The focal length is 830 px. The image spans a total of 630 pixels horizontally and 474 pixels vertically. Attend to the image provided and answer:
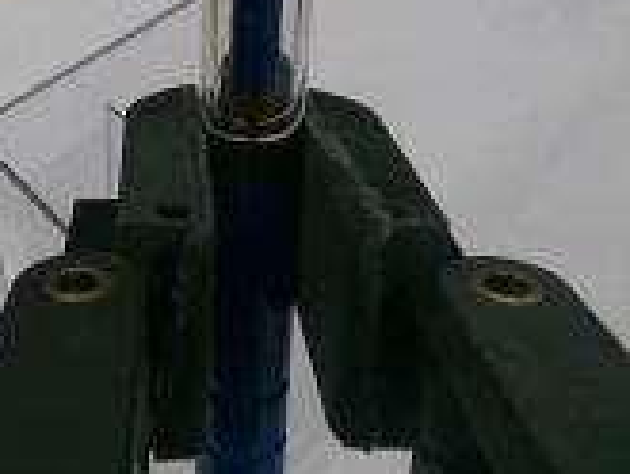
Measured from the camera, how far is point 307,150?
0.103 metres

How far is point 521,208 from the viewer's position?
33.9 centimetres

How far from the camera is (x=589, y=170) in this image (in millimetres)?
357

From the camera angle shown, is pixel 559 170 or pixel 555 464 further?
pixel 559 170

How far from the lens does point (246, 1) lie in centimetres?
9.4

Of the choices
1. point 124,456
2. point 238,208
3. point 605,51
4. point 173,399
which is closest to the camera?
point 124,456

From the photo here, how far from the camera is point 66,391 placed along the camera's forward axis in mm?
60

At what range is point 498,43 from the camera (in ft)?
1.287

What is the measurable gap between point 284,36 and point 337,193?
2.0cm

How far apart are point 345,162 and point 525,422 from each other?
41 millimetres

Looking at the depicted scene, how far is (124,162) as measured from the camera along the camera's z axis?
0.091m

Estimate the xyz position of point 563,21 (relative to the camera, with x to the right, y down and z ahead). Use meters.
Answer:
(0.117, -0.104, 0.410)

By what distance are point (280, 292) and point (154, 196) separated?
0.031 metres

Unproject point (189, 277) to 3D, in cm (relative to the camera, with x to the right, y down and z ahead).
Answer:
(-1.2, 0.4, 8.0)

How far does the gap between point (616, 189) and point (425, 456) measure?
0.958 feet

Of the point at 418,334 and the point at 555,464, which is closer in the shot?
the point at 555,464

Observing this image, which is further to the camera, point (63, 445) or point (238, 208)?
point (238, 208)

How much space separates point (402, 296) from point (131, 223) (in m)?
0.028

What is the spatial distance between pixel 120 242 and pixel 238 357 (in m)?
0.039

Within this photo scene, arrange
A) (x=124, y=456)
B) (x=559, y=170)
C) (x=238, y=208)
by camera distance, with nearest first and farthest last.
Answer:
(x=124, y=456) < (x=238, y=208) < (x=559, y=170)

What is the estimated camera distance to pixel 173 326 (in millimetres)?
81

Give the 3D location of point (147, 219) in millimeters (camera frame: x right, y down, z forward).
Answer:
(-17, -2, 80)

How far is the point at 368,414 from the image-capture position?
0.088 meters
